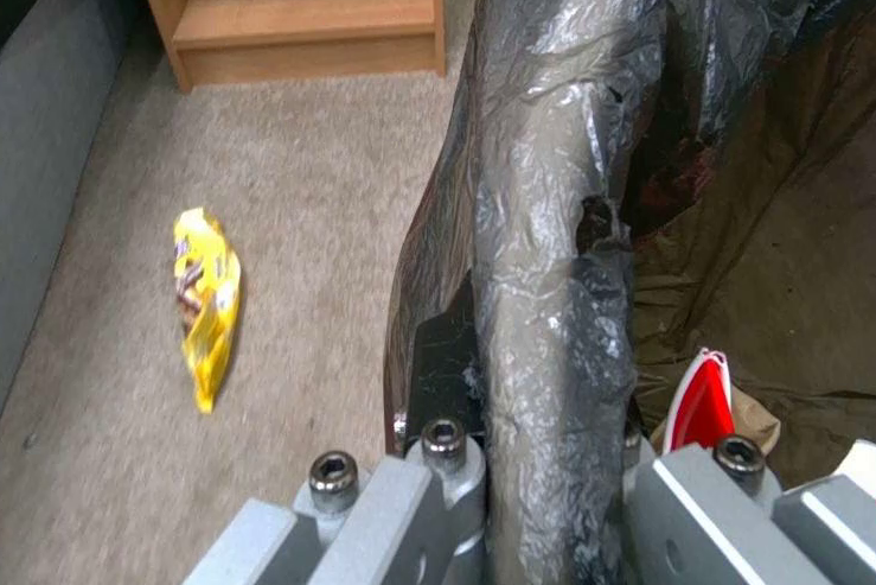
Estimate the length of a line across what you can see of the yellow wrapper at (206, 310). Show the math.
Actual span ~ 6.7 cm
Opposite edges: (181, 310), (240, 310)
Apparent span = 240 - 181 = 59 px
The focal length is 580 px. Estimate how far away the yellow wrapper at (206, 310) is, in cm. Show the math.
Depth = focal length * actual span / apparent span = 580 * 6.7 / 59 = 65.9 cm
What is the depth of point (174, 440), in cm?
56.9
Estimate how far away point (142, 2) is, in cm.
97.0
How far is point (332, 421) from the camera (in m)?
0.57
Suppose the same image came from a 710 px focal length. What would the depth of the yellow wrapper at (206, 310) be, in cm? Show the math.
Depth = focal length * actual span / apparent span = 710 * 6.7 / 59 = 80.6 cm
